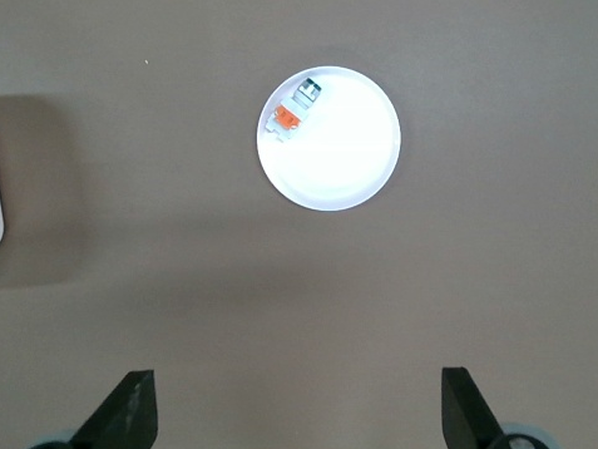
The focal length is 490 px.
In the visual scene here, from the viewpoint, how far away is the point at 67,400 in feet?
2.378

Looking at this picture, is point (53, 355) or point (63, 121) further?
point (53, 355)

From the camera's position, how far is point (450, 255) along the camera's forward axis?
0.650 metres

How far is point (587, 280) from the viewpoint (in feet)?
2.109

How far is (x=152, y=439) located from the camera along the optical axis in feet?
0.507

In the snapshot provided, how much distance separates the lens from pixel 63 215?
0.677 meters

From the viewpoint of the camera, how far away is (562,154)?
0.616 m

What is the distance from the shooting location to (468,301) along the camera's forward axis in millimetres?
659

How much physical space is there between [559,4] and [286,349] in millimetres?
584

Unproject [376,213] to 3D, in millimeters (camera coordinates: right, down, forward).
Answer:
(105, -15, 647)

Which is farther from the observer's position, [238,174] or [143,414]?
[238,174]

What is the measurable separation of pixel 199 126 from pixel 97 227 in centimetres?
19.9

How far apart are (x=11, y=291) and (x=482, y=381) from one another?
2.195 ft

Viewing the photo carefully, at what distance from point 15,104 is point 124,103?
14.5 centimetres

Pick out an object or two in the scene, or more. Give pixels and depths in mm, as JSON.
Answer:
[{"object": "white plate", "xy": [347, 162], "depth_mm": 634}]

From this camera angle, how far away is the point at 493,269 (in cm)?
64.9

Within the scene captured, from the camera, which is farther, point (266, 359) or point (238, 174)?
point (266, 359)

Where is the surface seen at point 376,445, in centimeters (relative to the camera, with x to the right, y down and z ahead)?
(11.3, 31.8, 70.5)
